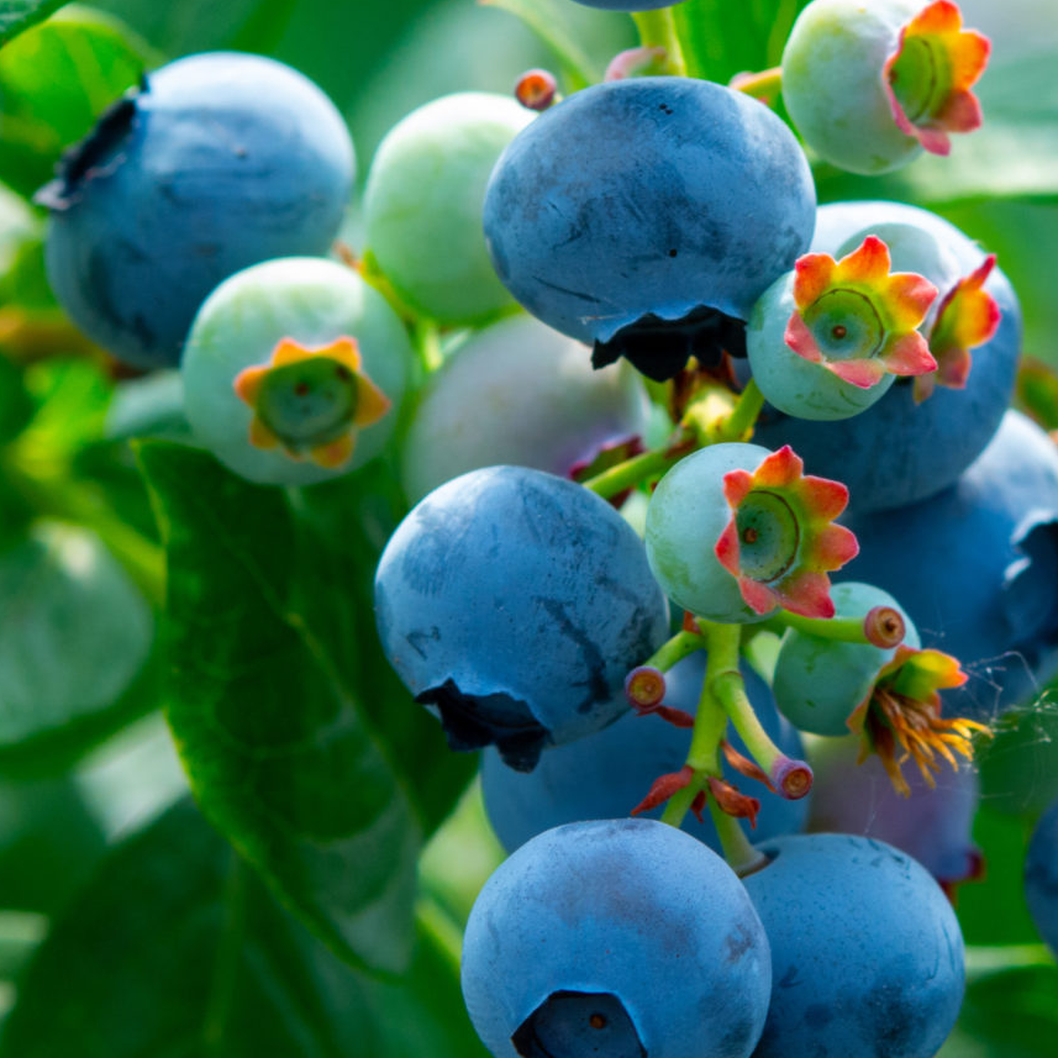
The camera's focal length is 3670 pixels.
**Question:** The berry cluster seen at x=949, y=558 and point x=1048, y=115: which of them is farther from the lens?
[a] the berry cluster seen at x=949, y=558
[b] point x=1048, y=115
**Answer:** [b]

**Question:** Point x=705, y=308 and point x=9, y=633: which of them is farther from the lens?
[a] point x=9, y=633
[b] point x=705, y=308
**Answer:** [a]

**Question:** What's the depth to the ripe blue blueberry seen at x=649, y=216?
[a] 10.9 cm
[b] 17.1 cm
**Answer:** [b]

**Question:** Please compute the straight-line distance between the berry cluster seen at x=949, y=558 and the ripe blue blueberry seen at x=649, y=216.
[a] 1.7 cm
[b] 2.7 cm
[c] 4.4 cm
**Answer:** [b]

**Question:** Could you estimate how far point x=188, y=140 is from the camera?
[a] 77.0 cm
[b] 38.8 cm
[c] 19.6 cm
**Answer:** [c]

**Question:** how far away is point x=188, y=140 from point x=9, y=633
[a] 3.6 cm
[b] 7.4 cm
**Answer:** [a]

**Question:** Please give distance of point x=1048, y=115 from point x=705, y=308.
[a] 4.0 cm
[b] 5.6 cm
**Answer:** [b]

